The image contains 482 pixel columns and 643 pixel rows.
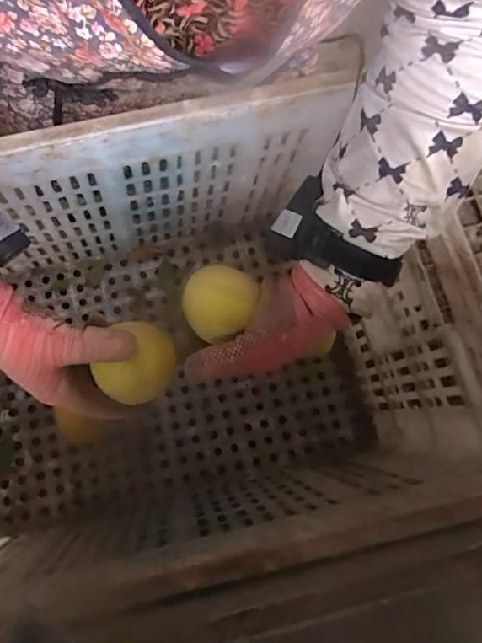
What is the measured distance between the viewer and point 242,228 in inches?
26.40

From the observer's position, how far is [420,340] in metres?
0.480

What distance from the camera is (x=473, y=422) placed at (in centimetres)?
43.9

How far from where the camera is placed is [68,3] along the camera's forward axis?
186 mm

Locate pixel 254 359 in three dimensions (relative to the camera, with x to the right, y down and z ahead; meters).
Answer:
(0.007, 0.026, 0.370)

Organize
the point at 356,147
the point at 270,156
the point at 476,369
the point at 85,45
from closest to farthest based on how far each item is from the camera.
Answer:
the point at 85,45 < the point at 356,147 < the point at 476,369 < the point at 270,156

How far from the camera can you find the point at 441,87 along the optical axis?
0.299 m

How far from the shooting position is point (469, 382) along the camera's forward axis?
418 mm

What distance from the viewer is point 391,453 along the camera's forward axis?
59.0 centimetres

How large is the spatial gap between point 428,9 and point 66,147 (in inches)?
10.92

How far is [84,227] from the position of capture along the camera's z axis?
0.538 meters

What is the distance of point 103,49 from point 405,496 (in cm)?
37.6

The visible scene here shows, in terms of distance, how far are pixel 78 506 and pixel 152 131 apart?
0.442 metres

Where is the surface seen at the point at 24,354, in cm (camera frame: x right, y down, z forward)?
(-15.6, 2.3, 32.9)

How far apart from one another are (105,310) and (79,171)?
0.776ft

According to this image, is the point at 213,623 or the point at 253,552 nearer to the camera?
the point at 213,623

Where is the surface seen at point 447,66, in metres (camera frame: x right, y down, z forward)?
(0.118, -0.151, 0.294)

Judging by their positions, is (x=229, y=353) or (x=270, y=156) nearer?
(x=229, y=353)

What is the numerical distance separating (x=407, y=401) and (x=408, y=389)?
1.4 cm

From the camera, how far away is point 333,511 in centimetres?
40.6

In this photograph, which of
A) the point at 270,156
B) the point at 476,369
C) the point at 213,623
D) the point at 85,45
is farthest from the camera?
the point at 270,156

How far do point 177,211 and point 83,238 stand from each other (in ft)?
0.395

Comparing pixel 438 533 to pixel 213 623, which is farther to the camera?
pixel 438 533
